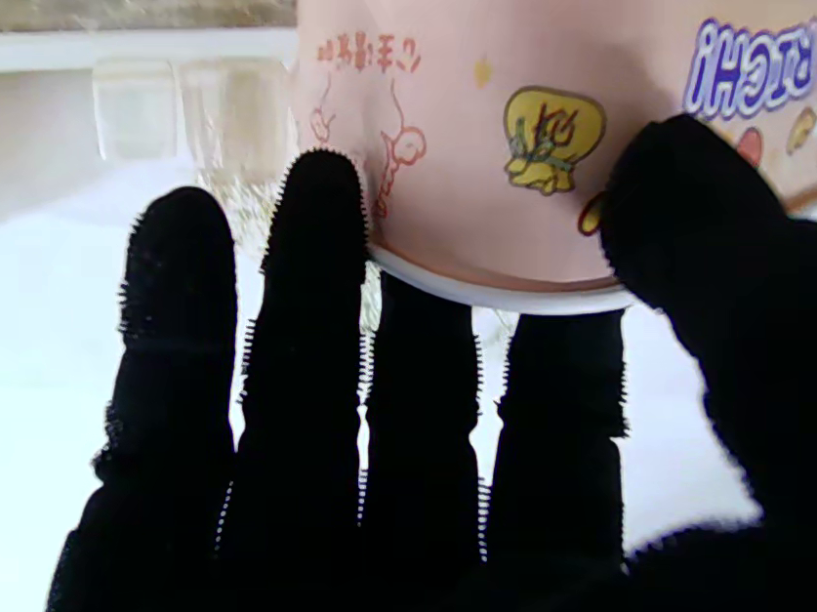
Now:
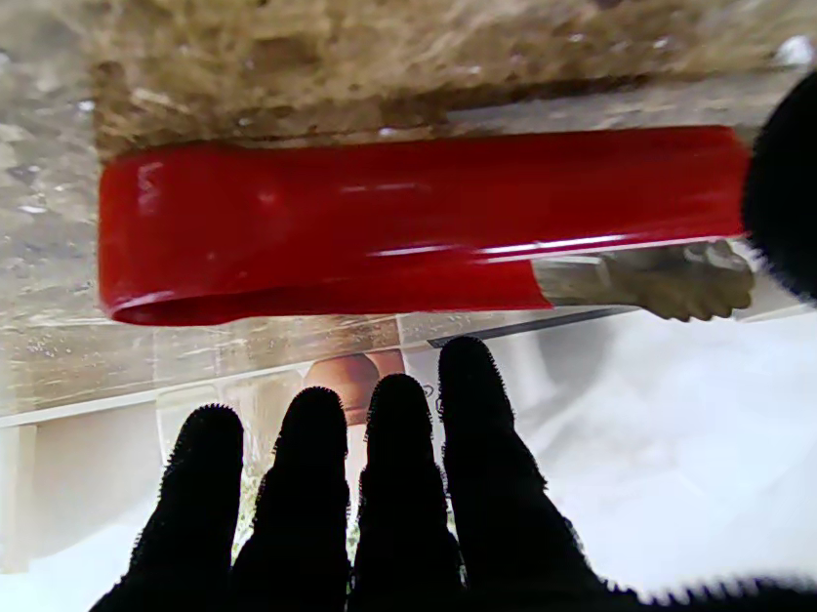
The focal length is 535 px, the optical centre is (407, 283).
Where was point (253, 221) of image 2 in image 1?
out of view
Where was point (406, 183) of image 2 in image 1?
out of view
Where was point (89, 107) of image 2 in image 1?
out of view
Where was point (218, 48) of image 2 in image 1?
out of view
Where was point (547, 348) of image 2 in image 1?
hidden
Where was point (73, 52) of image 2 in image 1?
out of view
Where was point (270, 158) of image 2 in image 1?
out of view
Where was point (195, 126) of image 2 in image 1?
out of view
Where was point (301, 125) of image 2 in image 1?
out of view
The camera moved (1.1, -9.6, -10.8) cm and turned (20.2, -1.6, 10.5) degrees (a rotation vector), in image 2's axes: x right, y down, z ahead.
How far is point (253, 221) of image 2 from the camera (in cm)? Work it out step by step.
Same point in image 1: out of view, so can't triangulate
Depth: about 8.1 cm
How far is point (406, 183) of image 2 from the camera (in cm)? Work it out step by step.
Same point in image 1: out of view, so can't triangulate
Depth: about 8.5 cm
